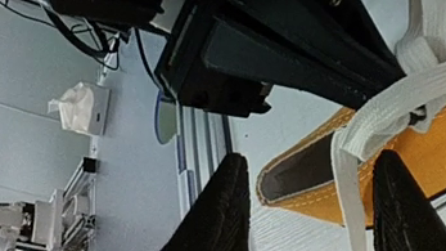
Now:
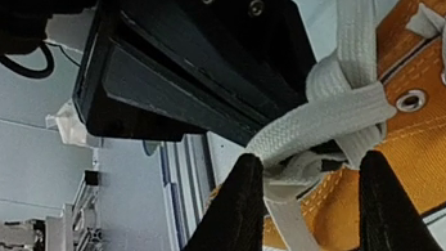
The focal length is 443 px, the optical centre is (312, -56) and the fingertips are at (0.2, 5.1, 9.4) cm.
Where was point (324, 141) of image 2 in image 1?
[420, 105]
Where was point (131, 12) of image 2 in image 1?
out of view
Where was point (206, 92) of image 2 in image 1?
[312, 60]
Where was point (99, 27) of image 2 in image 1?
[193, 10]
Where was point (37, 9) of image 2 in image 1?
out of view
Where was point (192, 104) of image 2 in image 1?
[297, 71]
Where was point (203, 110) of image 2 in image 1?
[309, 75]
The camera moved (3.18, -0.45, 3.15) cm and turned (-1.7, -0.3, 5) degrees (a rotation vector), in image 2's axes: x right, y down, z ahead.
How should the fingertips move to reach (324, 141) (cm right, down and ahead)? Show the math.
In image 1: (420, 105)
Lens distortion: too large to triangulate
Depth by eye ≈ 9.4 cm
Right of the camera ≈ 0.3 cm
Down from the camera ≈ 4.5 cm
Offset = (right, down, depth) - fingertips = (0.3, 4.5, 9.4) - (0.2, 5.1, 9.4) = (0.1, -0.6, 0.0) cm
Would closing now pinch that exact spot? yes
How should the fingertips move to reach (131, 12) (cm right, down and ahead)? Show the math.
In image 1: out of view, so can't triangulate
Depth by eye ≈ 13.1 cm
Right of the camera ≈ -5.7 cm
Down from the camera ≈ 2.1 cm
Offset = (right, down, depth) - fingertips = (-5.7, 2.1, 13.1) - (0.2, 5.1, 9.4) = (-5.9, -3.0, 3.7) cm
Would closing now pinch that exact spot? no
